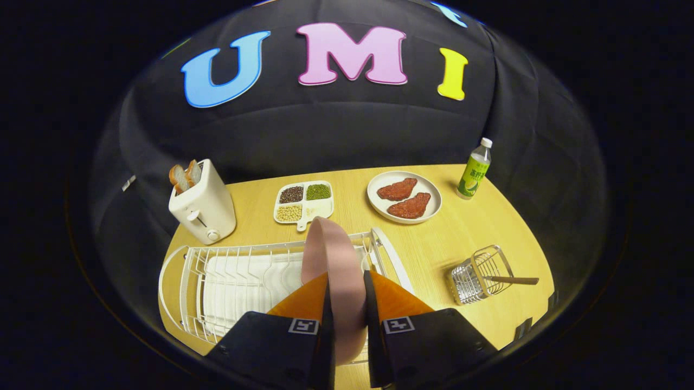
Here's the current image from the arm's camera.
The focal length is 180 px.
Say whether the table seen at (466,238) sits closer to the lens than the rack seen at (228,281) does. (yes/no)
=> No
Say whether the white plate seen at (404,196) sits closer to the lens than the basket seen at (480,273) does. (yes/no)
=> No
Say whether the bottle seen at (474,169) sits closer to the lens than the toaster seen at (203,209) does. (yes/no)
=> No
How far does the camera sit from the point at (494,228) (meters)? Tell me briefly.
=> Measured from the camera, the point at (494,228) is 0.365 m away.
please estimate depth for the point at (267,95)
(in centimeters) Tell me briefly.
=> In this image, the depth of the point at (267,95) is roughly 37.6 cm.
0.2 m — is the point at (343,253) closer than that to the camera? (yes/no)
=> Yes
